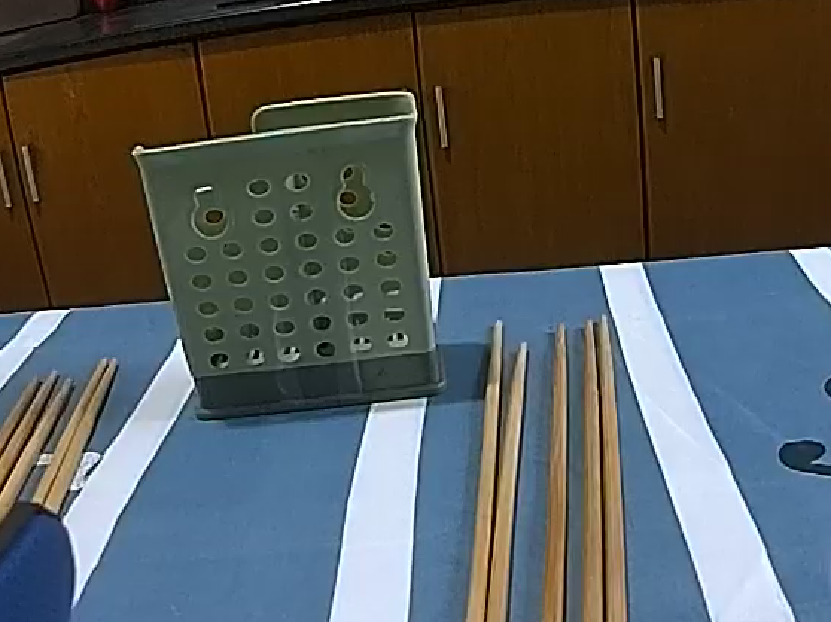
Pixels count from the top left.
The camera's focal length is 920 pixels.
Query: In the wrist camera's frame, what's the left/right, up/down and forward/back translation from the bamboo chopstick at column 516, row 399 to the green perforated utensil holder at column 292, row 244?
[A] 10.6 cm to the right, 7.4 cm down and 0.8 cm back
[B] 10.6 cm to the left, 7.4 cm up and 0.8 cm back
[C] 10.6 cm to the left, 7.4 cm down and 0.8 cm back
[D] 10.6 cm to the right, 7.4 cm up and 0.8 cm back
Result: B
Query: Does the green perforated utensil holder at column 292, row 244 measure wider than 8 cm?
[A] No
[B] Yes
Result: B
